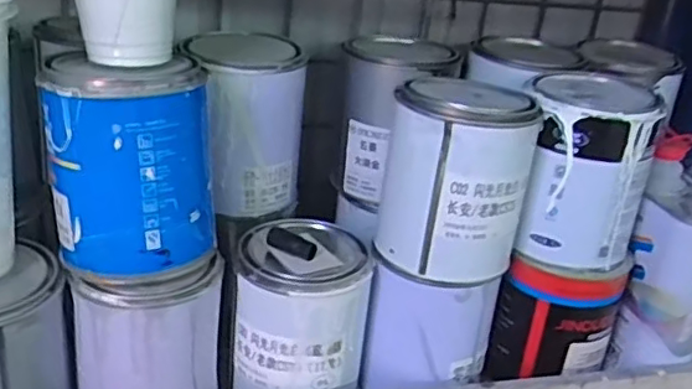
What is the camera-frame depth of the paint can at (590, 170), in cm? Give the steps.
Edge pixels: (590, 72), (590, 269)
Physical size across the line of sight ≈ 15.7 cm
Size in the image = 269 - 72 = 197 px
Focal length ≈ 710 px
Distance from the camera = focal length × physical size / size in the image = 710 × 15.7 / 197 = 56.6 cm
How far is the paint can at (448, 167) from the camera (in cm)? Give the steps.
Edge pixels: (470, 80), (442, 282)
Physical size across the line of sight ≈ 15.2 cm
Size in the image = √((470 - 442)² + (282 - 80)²) = 204 px
Distance from the camera = focal length × physical size / size in the image = 710 × 15.2 / 204 = 52.9 cm
